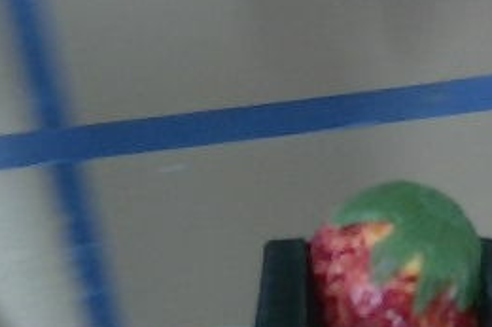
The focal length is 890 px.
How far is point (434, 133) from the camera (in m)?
0.222
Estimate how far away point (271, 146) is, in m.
0.218
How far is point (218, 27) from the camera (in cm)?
20.9
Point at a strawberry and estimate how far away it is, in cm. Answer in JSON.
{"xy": [396, 259], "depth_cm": 13.2}
